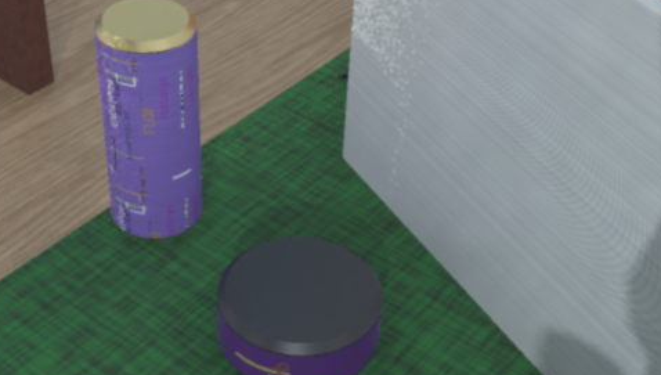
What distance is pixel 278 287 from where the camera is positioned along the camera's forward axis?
22.12 inches

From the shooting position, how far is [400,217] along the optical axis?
66.1cm

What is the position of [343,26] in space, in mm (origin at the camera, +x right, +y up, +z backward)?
(26, 321, -2201)

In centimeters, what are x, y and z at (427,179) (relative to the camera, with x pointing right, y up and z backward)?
(5.5, 0.5, -61.8)

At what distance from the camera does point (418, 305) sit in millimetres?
606

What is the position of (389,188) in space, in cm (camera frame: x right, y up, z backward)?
(3.5, -0.1, -66.2)

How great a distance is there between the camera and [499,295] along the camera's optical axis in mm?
587

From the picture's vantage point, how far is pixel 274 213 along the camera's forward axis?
2.165 ft

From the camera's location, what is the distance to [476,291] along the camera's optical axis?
0.607 meters

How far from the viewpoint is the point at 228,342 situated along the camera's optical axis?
1.814 ft

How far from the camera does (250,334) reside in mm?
538

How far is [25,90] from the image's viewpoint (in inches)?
76.98

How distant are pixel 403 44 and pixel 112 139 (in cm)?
16.6
